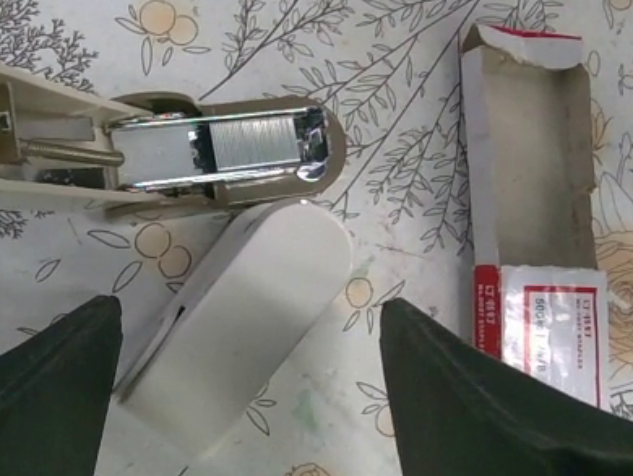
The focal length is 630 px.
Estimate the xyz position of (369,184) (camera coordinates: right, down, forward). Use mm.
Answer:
(15, -15, 182)

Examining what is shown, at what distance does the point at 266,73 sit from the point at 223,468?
0.352 feet

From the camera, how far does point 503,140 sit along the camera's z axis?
194 millimetres

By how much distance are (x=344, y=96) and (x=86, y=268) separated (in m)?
0.09

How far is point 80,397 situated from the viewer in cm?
11.5

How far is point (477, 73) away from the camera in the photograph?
0.18 meters

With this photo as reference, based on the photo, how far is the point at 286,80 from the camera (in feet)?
0.58

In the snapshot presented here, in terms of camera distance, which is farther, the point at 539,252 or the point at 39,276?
the point at 539,252

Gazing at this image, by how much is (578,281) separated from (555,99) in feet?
0.19

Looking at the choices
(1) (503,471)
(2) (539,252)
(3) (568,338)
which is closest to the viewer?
(1) (503,471)

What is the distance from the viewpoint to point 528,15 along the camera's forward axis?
20.1cm

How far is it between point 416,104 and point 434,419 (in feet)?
0.35

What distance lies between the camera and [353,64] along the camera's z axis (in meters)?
0.18

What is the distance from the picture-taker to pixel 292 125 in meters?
0.16

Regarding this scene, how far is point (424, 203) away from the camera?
0.612ft

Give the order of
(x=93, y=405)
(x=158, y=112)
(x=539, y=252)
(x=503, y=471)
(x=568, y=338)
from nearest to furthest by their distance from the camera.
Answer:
(x=503, y=471)
(x=93, y=405)
(x=158, y=112)
(x=568, y=338)
(x=539, y=252)

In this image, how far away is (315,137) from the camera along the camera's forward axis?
0.16 metres

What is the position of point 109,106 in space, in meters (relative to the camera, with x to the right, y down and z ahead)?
(-0.045, -0.028, 0.133)

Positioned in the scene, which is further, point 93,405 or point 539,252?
point 539,252

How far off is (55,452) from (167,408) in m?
0.03

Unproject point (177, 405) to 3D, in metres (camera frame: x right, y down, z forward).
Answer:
(-0.030, 0.036, 0.134)

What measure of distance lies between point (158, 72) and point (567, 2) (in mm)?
132

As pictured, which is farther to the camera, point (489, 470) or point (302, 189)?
point (302, 189)
